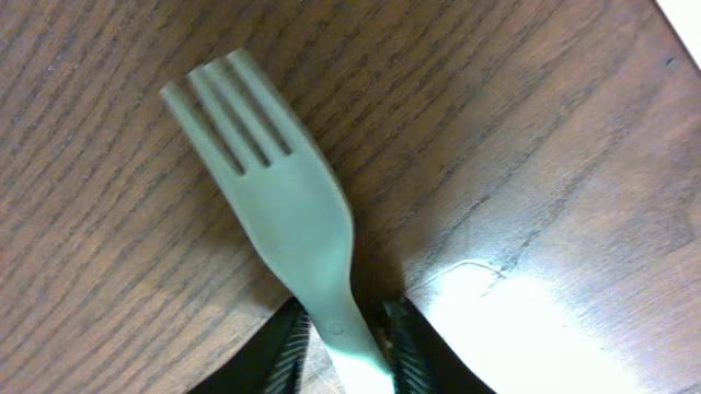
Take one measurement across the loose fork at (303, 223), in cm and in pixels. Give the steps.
Physical size ≈ 2.5 cm
Endpoints: (258, 252), (345, 198)
Apparent size = √((345 - 258)² + (252 - 198)²) = 102 px
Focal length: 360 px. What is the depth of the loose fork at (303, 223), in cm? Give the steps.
Distance from the camera = focal length × physical size / apparent size = 360 × 2.5 / 102 = 8.8 cm
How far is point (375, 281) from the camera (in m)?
0.093
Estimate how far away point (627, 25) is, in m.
0.071
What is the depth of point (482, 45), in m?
0.074
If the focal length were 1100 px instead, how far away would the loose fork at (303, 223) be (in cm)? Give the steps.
Distance from the camera = focal length × physical size / apparent size = 1100 × 2.5 / 102 = 27.0 cm
